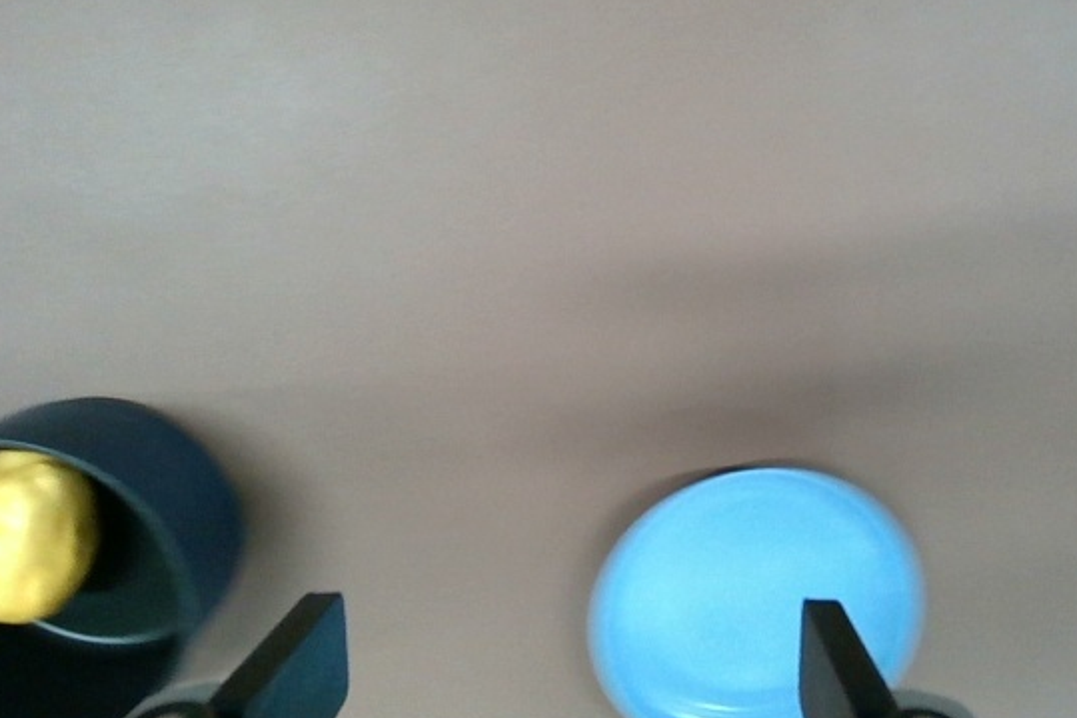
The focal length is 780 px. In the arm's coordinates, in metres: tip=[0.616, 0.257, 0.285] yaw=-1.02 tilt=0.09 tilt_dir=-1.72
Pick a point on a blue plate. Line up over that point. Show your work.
Blue plate: pixel (702, 587)
Spot straight below the gripper: (570, 347)
Offset right in the image ≈ 0.077 m
Offset up in the image ≈ -0.153 m
Image right, in the arm's axes = (cos(yaw), sin(yaw)) = (cos(-1.02), sin(-1.02)) = (0.523, -0.852)
Image up, in the arm's axes = (-sin(yaw), cos(yaw)) = (0.852, 0.523)
Move = offset right × image right + offset up × image up = 0.077 × (0.523, -0.852) + (-0.153) × (0.852, 0.523) = (-0.090, -0.146) m
New position = tip + move = (0.616, 0.257) + (-0.090, -0.146) = (0.526, 0.111) m
Distance to move = √((-0.090)² + (-0.146)²) = 0.172 m
Lined up before moving (within 0.02 m)? 0.172 ≥ 0.02, so no
